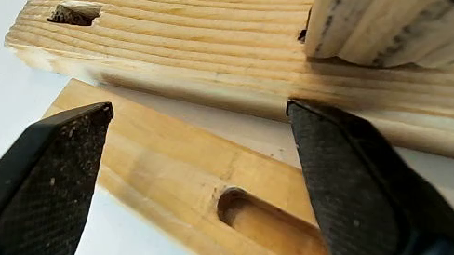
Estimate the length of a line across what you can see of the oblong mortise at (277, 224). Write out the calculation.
Physical span ~ 1.3 cm
Endpoints: (265, 247), (285, 211)
Apparent span = sqrt((285 - 265)**2 + (247 - 211)**2) = 41 px
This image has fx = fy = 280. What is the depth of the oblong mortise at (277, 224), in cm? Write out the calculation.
Depth = focal length * physical span / apparent span = 280 * 1.3 / 41 = 8.9 cm
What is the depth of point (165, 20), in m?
0.13
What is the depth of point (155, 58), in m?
0.12
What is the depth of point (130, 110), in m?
0.13
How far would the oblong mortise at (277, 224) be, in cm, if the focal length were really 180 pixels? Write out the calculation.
Depth = focal length * physical span / apparent span = 180 * 1.3 / 41 = 5.7 cm
